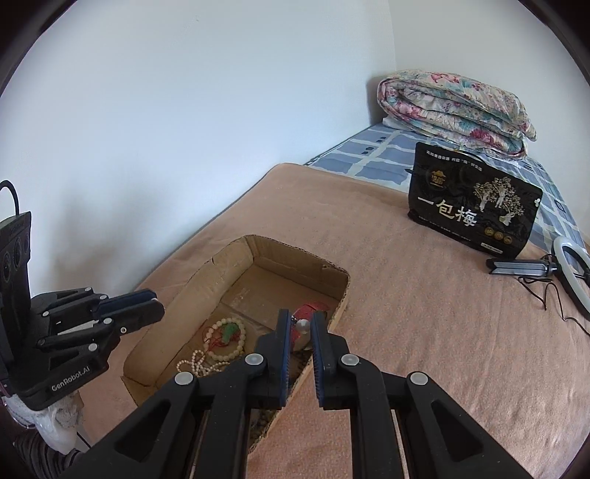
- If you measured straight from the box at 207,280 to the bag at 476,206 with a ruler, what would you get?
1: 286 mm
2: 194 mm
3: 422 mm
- 3
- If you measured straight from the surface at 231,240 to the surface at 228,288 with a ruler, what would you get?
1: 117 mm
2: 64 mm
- 1
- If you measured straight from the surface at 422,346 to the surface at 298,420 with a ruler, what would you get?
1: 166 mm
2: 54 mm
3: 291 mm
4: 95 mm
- 1
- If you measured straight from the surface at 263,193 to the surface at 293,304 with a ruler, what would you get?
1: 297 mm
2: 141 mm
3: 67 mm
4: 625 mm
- 1
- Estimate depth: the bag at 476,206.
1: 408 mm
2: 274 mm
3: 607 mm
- 2
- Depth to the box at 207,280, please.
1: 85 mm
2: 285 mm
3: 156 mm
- 2
